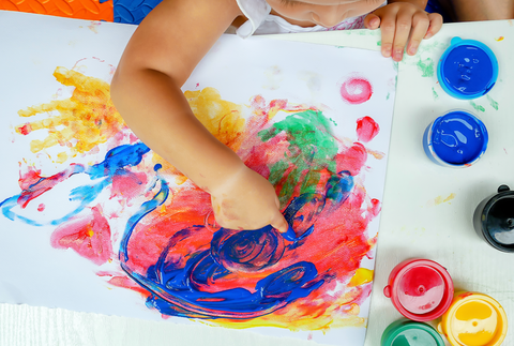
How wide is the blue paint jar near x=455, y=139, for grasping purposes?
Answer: 5.1 cm
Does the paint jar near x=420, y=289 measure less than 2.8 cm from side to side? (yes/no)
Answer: No
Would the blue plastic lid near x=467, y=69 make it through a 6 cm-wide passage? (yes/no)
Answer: Yes
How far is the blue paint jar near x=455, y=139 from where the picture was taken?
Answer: 30.9 cm
